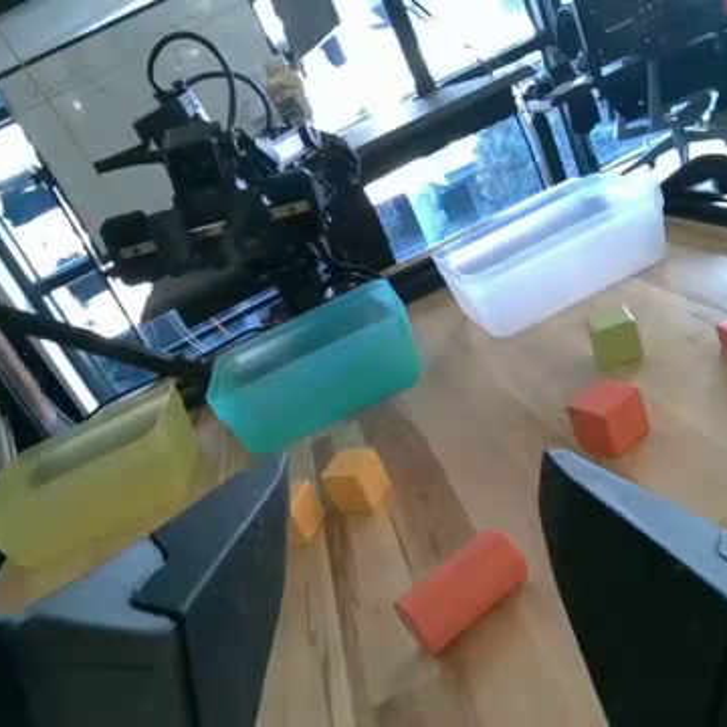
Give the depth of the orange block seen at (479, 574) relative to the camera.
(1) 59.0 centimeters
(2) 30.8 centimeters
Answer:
(2) 30.8 centimeters
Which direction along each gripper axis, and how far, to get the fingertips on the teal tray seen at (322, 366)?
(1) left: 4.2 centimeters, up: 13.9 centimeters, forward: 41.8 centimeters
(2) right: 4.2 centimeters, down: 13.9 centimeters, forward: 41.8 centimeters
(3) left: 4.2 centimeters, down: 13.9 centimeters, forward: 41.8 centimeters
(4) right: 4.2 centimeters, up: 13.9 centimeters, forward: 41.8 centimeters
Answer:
(3) left: 4.2 centimeters, down: 13.9 centimeters, forward: 41.8 centimeters
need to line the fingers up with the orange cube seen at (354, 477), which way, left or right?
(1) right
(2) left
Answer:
(2) left
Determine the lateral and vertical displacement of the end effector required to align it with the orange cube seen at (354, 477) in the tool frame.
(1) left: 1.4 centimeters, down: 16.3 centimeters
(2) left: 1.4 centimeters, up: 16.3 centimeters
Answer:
(1) left: 1.4 centimeters, down: 16.3 centimeters
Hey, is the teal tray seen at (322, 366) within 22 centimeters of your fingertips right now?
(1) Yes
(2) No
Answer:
(2) No
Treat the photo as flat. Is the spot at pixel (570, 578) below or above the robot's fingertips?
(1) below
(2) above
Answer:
(1) below
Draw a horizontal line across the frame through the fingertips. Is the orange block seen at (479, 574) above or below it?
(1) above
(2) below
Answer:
(2) below
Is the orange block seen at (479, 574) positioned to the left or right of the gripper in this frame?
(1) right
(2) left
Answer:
(1) right
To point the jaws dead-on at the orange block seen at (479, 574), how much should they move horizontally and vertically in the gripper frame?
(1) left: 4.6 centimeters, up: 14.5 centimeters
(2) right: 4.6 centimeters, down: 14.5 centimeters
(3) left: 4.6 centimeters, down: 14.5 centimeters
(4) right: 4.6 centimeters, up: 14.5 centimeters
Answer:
(2) right: 4.6 centimeters, down: 14.5 centimeters
